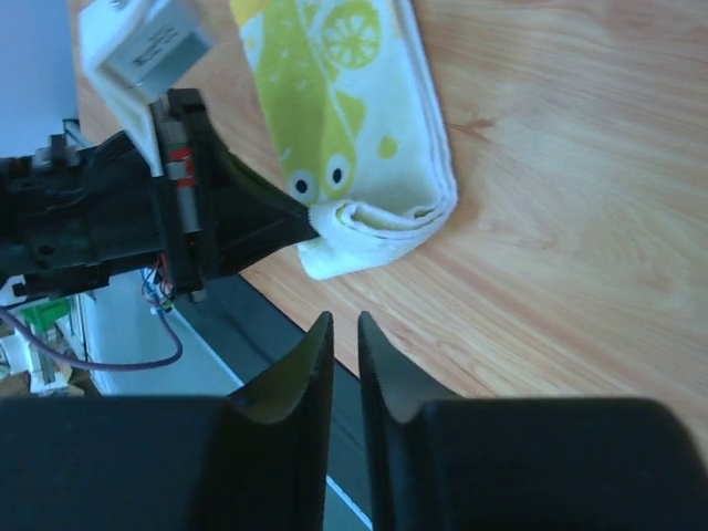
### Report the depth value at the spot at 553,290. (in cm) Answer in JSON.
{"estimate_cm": 21.2}

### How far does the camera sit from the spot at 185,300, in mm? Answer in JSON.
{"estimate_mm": 505}

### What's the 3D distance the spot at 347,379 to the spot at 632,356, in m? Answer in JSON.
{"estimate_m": 0.202}

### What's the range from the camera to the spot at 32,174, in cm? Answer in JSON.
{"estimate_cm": 19.1}

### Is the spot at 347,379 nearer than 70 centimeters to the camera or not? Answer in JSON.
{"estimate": true}

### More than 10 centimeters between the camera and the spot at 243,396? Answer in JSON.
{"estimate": false}

